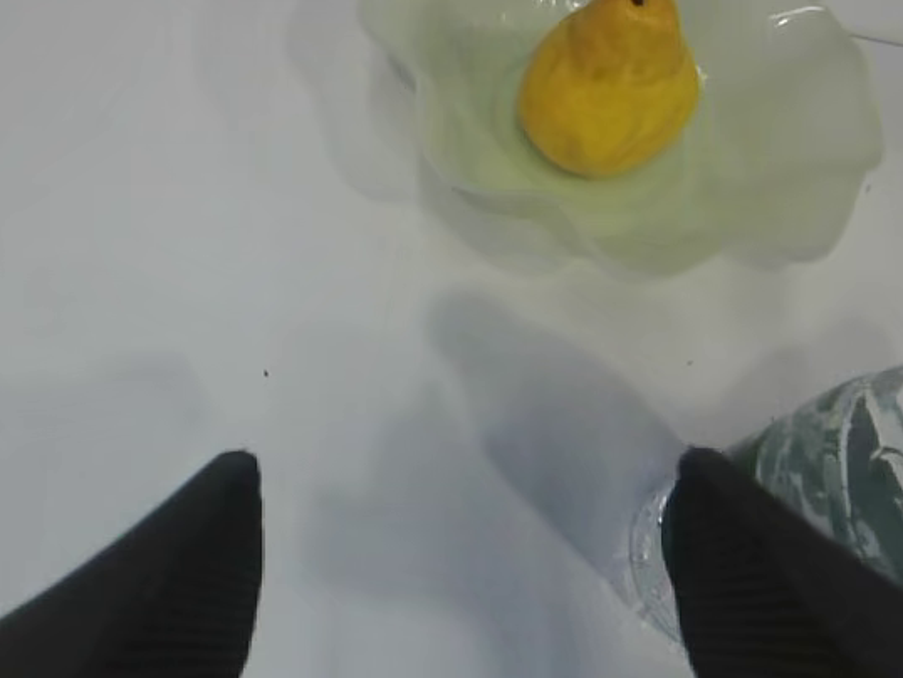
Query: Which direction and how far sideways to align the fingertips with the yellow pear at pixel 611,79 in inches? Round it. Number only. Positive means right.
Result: +2
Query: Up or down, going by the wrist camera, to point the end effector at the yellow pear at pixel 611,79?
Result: up
